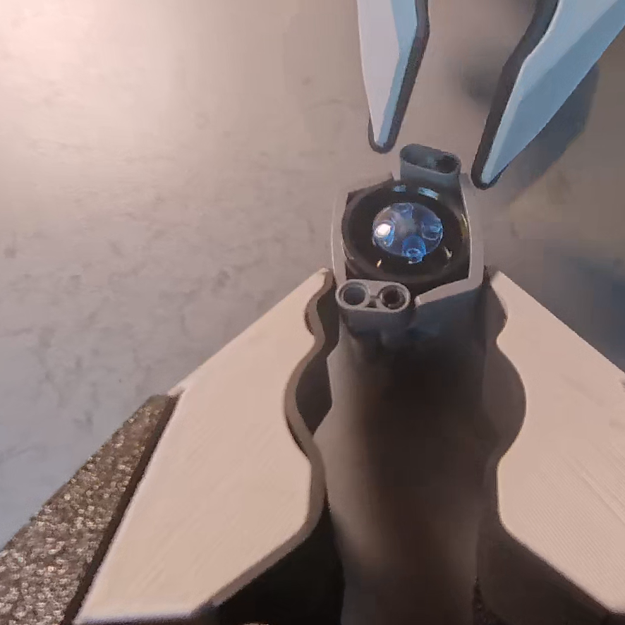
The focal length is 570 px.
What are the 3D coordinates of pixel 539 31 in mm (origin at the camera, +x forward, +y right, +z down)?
(117, 50, -60)

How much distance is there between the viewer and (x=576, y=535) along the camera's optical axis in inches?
2.56

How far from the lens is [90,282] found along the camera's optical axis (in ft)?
0.560

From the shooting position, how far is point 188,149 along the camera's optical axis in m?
0.181

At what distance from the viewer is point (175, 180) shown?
17.8 cm

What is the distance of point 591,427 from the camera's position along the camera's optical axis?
3.18 inches

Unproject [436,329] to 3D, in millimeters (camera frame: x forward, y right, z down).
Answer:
(127, 30, 4)

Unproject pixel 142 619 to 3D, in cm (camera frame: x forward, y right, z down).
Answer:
(6.5, -1.8, 3.4)

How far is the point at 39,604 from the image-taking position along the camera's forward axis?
0.069m

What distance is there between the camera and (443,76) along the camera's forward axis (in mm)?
181

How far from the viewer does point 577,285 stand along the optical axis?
0.508 feet

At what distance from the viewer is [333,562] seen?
0.137 meters
